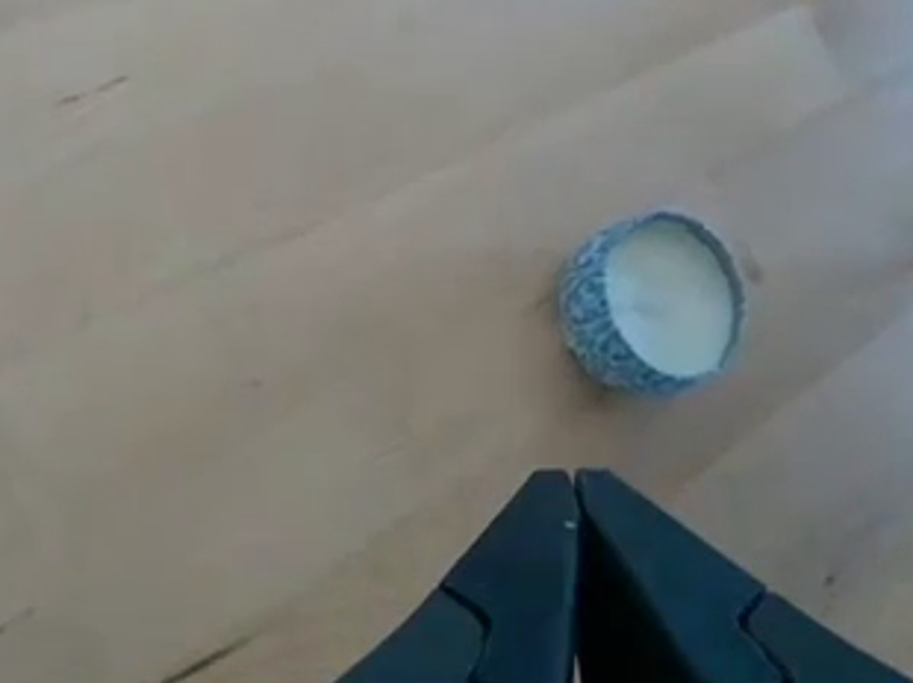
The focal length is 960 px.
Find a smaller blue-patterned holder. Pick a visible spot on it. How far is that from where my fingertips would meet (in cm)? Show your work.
Where the fingertips would meet: pixel (565, 512), depth ~ 11.0 cm
Smaller blue-patterned holder: pixel (655, 298), depth ~ 32.2 cm
Forward = object depth - fingertip depth = 32.2 - 11.0 = 21.2 cm
Right of the fingertips ~ 5.0 cm
Down from the fingertips ~ -3.5 cm
Distance = sqrt(forward**2 + right**2 + down**2) = sqrt(21.2**2 + 5.0**2 + (-3.5)**2) = 22.1 cm
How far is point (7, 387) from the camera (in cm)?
26.3
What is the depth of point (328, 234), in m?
0.311
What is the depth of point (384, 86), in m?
0.331
